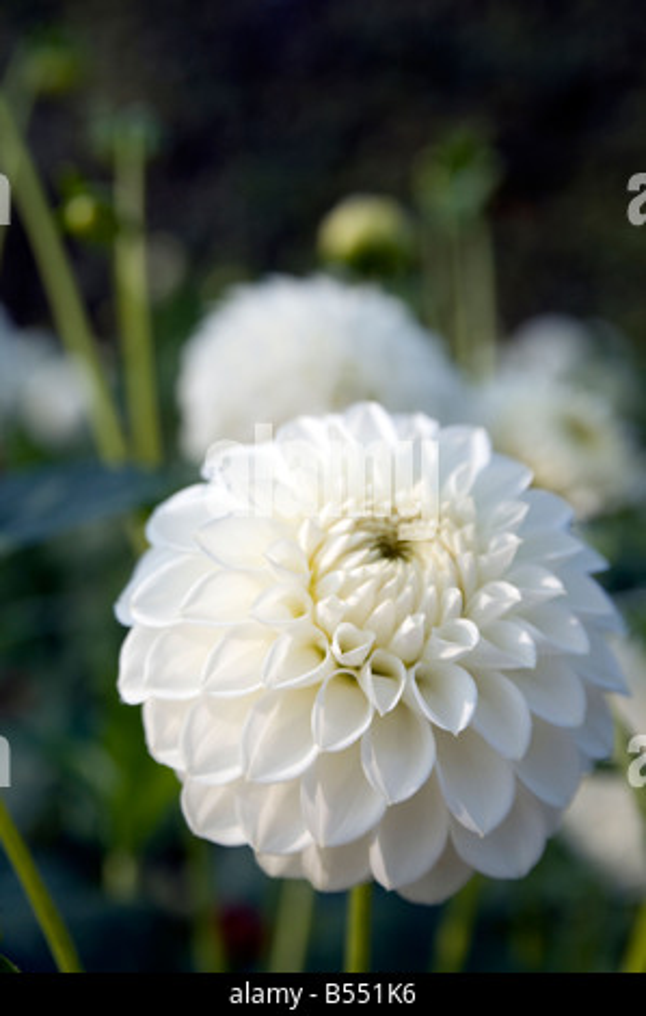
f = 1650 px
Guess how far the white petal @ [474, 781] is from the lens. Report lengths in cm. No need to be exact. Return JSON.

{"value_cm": 31}

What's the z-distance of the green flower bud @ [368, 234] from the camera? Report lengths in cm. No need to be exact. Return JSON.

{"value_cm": 54}

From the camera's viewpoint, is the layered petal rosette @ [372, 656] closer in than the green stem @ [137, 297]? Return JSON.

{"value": true}

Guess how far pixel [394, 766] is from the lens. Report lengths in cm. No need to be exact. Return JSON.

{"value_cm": 31}

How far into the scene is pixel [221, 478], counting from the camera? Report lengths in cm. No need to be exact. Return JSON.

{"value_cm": 33}

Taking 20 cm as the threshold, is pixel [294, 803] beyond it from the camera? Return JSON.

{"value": true}

